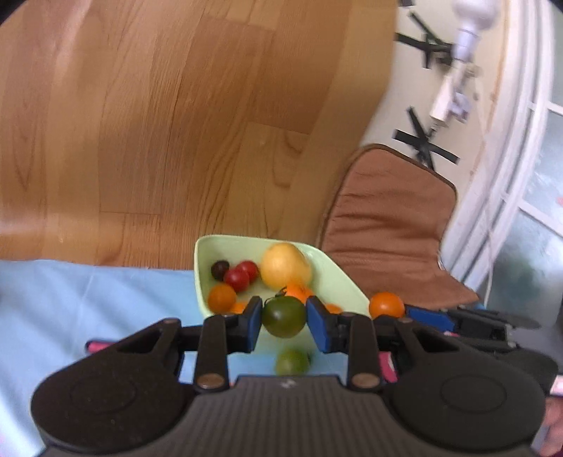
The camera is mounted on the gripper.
Which is farther out, the orange at x=221, y=297 or the bowl? The bowl
I need to know which is nearer the camera, the dark green tomato at x=284, y=316 or the dark purple fruit at x=220, y=267. The dark green tomato
Does the yellow fruit at x=284, y=264 surpass 100 millimeters in width? Return a boolean. False
